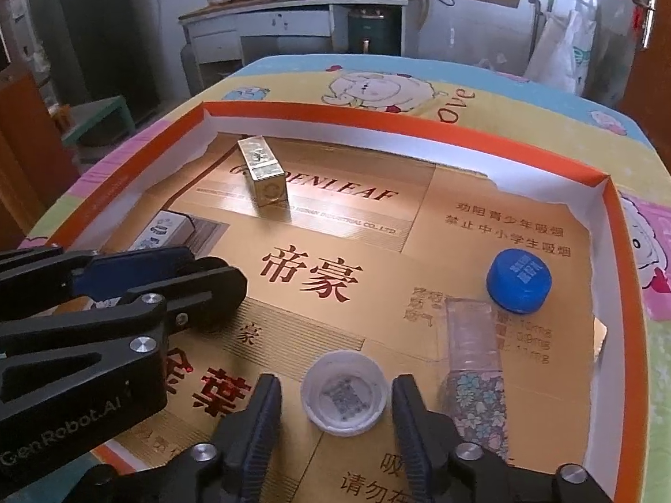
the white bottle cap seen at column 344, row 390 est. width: 30 millimetres
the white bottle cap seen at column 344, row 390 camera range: 126 millimetres
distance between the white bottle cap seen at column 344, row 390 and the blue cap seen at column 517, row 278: 86 millimetres
